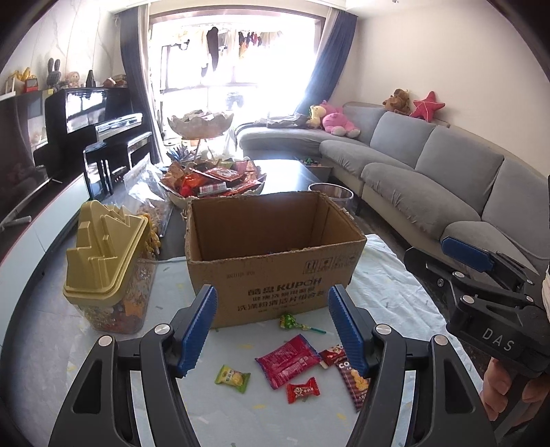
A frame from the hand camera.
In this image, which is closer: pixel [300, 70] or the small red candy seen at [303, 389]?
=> the small red candy seen at [303, 389]
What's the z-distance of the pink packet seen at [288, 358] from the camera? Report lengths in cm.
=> 25.4cm
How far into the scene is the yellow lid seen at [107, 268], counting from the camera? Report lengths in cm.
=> 22.3cm
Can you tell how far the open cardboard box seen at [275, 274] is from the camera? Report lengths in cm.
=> 25.2cm
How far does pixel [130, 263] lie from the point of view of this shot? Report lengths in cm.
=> 27.0cm
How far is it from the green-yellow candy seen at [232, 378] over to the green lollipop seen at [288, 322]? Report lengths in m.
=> 0.119m
